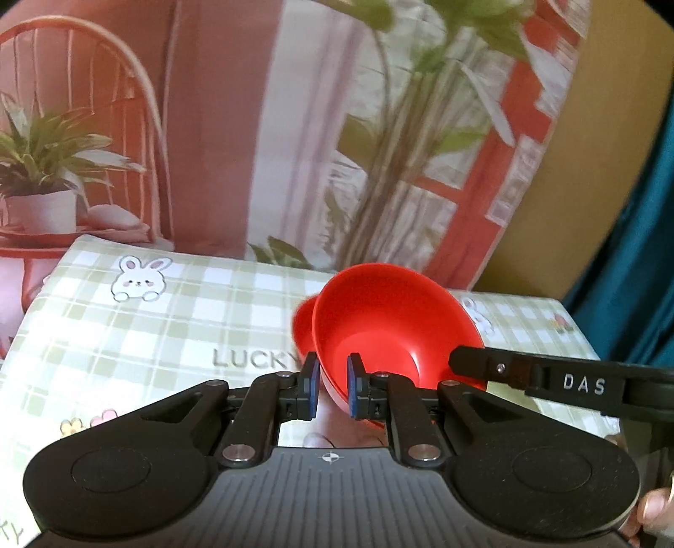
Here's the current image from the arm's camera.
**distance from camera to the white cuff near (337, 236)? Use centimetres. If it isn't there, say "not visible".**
not visible

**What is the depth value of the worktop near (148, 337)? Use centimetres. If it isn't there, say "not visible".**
26.4

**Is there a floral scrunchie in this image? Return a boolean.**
False

